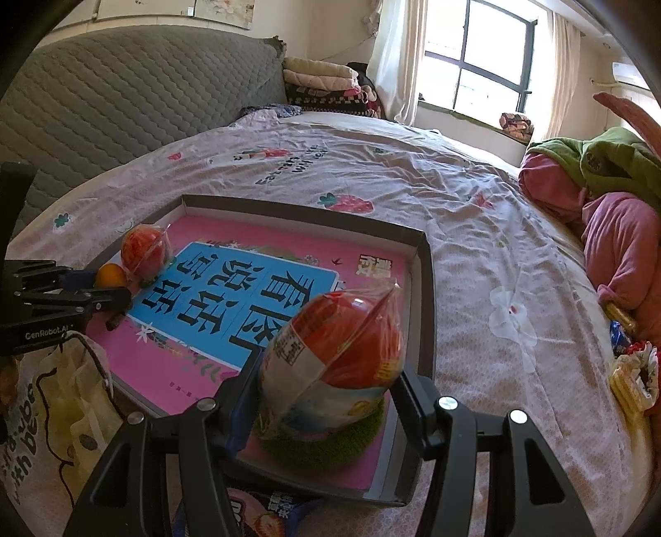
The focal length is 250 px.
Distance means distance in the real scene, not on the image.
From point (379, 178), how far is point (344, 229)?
0.231 m

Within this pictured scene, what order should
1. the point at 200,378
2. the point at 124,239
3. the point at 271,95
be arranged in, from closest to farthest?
the point at 200,378
the point at 124,239
the point at 271,95

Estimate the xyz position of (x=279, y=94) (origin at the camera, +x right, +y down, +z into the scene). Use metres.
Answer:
(-0.324, -1.290, 1.291)

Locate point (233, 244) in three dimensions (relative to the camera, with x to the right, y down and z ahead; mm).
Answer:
(-96, -46, 244)

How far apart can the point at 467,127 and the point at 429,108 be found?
0.435m

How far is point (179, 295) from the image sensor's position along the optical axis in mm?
186

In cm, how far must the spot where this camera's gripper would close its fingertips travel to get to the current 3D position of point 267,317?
6.7

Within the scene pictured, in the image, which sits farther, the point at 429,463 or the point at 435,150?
the point at 435,150

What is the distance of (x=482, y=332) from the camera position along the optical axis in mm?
181

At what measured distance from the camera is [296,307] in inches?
7.36

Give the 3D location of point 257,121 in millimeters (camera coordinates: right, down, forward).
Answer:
(-253, -600, 736)

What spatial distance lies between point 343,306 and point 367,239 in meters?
0.176

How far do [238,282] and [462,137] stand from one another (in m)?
2.771

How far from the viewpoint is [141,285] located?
0.188 meters

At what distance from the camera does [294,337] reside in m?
0.084

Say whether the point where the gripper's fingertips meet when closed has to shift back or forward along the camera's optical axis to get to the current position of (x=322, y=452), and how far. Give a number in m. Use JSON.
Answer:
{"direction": "back", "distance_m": 0.034}

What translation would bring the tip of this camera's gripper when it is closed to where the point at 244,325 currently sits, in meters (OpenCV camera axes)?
(-0.060, -0.011, 0.042)

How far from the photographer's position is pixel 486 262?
0.847 ft

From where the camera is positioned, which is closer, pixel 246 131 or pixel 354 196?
pixel 354 196

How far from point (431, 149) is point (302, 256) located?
2.035 ft

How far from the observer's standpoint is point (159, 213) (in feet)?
0.817

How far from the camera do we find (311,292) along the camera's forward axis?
200 mm

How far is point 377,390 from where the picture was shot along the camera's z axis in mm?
81

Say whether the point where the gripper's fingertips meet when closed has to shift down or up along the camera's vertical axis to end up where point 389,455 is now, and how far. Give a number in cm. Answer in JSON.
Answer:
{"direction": "down", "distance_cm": 4.8}

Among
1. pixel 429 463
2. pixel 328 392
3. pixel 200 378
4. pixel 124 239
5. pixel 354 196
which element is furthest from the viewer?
pixel 354 196

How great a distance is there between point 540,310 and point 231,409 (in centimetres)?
30.1

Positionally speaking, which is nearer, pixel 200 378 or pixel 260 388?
pixel 260 388
